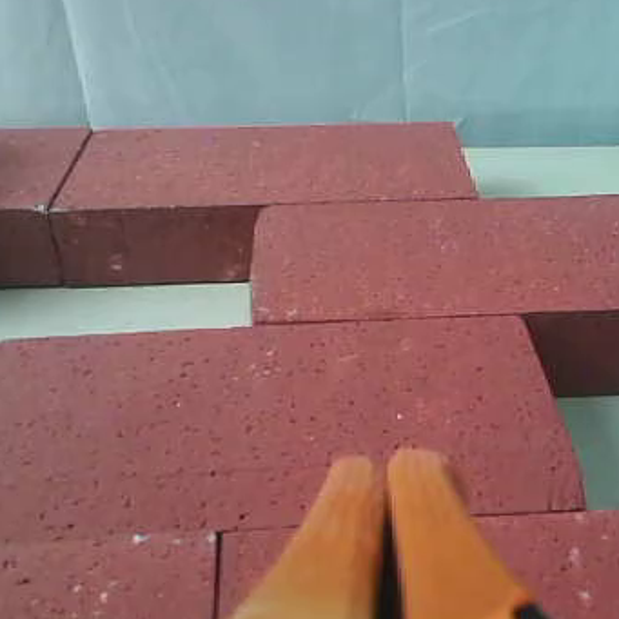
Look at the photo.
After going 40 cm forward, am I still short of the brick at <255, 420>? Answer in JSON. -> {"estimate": false}
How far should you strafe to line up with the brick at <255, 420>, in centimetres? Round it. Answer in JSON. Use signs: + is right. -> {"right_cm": -5}
